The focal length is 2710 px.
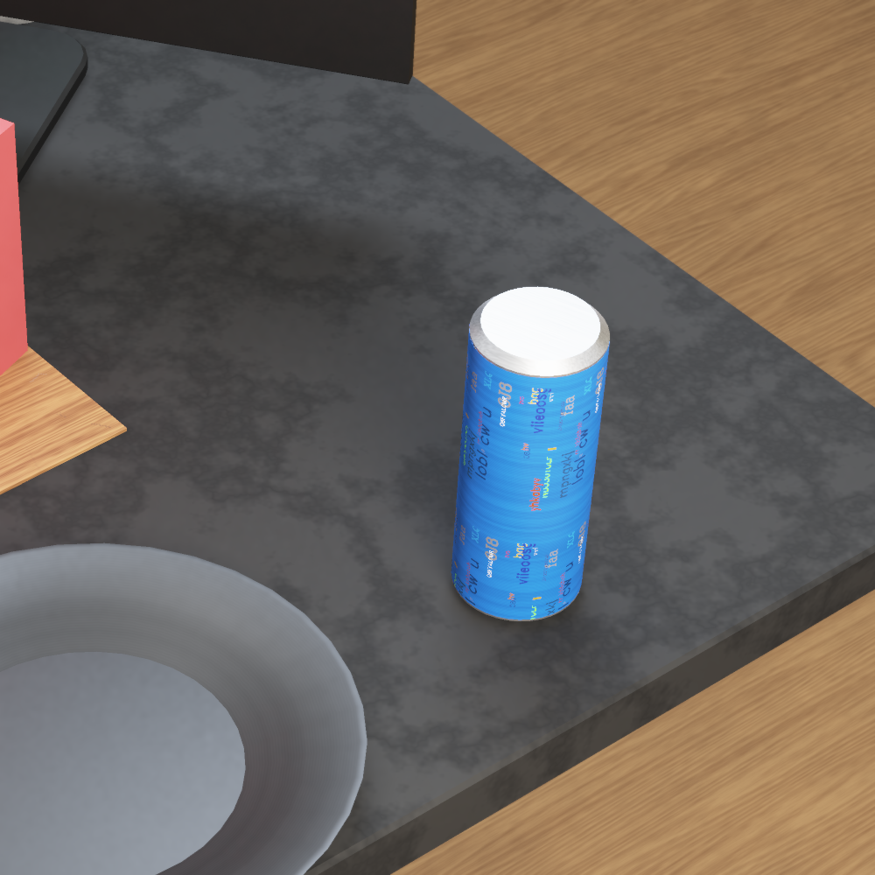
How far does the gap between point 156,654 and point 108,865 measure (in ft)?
0.35

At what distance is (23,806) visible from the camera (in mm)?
994

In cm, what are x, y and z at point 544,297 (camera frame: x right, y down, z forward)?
(4.1, -5.3, 102.9)

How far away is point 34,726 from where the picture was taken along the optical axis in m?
1.02

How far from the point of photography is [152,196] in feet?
4.25

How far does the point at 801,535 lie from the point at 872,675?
0.96 metres

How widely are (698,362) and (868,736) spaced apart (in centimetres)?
86.6

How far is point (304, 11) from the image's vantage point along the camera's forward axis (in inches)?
48.84

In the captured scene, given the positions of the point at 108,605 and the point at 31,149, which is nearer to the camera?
the point at 108,605

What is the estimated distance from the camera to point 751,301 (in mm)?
2425

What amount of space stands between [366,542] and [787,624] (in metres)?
0.18

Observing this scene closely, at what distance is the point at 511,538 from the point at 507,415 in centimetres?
6.1

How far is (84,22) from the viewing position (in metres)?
1.27

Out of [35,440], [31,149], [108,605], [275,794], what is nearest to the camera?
[275,794]

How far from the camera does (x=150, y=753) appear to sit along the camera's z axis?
1.02 m

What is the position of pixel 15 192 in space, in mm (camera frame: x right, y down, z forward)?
(-178, -103, 1142)

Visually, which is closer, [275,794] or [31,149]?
[275,794]

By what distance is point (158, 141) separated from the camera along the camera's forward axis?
4.369 ft

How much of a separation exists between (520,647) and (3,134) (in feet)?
0.98

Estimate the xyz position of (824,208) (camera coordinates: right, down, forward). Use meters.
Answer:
(0.363, -0.214, 2.541)

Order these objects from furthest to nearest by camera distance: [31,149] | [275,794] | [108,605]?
[31,149], [108,605], [275,794]

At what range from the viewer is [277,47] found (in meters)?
1.26
